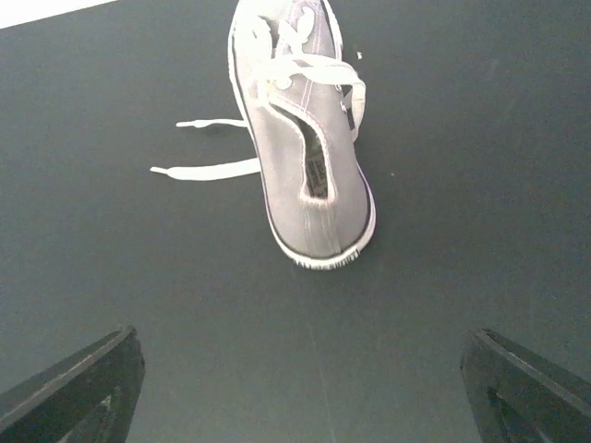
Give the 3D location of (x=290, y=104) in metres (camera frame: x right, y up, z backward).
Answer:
(-0.001, 0.065, -0.199)

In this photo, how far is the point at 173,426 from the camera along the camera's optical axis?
0.226 metres

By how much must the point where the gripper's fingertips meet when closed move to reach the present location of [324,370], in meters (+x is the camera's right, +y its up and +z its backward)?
(0.017, -0.055, -0.120)

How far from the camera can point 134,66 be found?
1.161ft

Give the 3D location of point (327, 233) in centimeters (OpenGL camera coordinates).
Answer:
(1.8, -0.6, -18.2)

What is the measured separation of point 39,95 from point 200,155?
0.732ft

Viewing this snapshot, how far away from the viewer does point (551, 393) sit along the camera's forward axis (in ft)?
0.199

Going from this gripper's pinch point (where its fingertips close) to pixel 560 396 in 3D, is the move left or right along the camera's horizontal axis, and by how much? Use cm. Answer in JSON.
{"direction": "right", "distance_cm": 4.1}

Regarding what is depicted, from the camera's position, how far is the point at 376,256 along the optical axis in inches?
9.13

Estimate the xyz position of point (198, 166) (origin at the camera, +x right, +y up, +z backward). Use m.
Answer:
(-0.076, 0.045, -0.293)

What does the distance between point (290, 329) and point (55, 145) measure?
0.289 meters

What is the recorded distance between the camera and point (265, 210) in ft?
0.851

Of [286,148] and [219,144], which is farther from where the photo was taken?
[219,144]

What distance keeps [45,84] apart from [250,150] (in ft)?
0.869

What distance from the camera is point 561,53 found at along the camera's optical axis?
0.250 m

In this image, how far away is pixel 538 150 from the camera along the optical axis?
230 millimetres

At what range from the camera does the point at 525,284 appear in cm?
20.4

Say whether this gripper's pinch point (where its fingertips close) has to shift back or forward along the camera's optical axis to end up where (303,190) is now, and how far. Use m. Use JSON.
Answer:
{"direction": "forward", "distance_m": 0.084}

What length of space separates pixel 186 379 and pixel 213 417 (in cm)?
3.0

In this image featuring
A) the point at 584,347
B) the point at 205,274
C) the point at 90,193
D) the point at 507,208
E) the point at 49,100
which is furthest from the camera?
the point at 49,100

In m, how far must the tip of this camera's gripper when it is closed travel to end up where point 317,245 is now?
0.100

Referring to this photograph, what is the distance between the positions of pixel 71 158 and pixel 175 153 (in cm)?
11.0

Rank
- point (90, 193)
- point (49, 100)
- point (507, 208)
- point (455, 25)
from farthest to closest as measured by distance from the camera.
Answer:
point (49, 100)
point (90, 193)
point (455, 25)
point (507, 208)

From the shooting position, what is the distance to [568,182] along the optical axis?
0.716 ft

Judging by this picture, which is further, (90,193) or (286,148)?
(90,193)

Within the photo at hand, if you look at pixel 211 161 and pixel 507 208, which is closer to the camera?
pixel 507 208

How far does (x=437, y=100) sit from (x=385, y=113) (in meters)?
0.038
